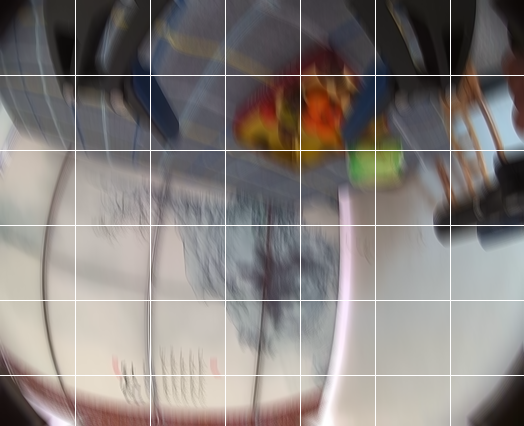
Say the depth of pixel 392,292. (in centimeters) 83.4
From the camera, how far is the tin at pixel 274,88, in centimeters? 26.7
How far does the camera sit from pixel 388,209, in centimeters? 99.4
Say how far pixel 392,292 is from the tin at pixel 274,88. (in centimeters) 109.9
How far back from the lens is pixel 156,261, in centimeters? 70.2
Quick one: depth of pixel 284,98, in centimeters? 31.5
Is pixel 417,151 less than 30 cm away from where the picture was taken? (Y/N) N
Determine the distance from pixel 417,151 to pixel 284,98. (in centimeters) 35.6
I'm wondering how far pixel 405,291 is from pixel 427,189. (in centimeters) 54.7
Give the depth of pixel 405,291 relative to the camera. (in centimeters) 77.0
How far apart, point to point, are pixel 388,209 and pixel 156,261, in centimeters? 119.8
